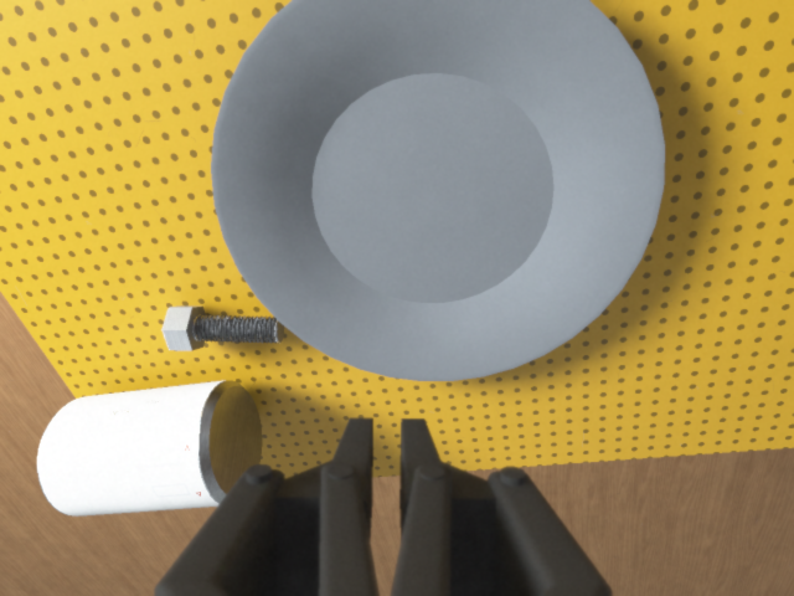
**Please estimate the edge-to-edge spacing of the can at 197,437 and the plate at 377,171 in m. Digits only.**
0.060

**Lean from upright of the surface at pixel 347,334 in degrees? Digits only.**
71

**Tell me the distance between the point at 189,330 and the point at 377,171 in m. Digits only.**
0.141

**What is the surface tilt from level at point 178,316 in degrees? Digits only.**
60

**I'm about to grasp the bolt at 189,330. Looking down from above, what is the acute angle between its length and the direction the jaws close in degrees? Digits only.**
2

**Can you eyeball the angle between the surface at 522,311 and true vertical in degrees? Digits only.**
71

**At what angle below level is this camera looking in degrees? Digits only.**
57

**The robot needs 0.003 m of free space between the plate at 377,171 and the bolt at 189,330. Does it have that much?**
Yes

